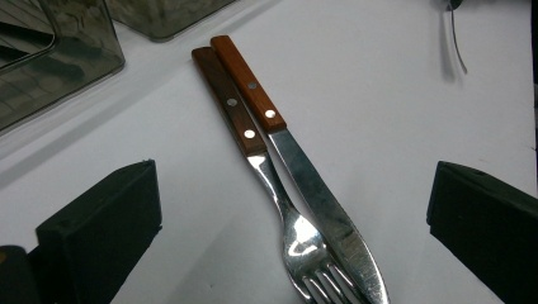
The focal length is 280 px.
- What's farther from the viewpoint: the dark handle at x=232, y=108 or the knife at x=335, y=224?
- The dark handle
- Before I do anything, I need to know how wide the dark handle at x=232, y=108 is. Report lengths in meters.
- Approximately 0.014 meters
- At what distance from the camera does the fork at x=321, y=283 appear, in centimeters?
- Approximately 11.5 centimeters
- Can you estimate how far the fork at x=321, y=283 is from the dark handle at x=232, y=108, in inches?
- Approximately 4.1 inches
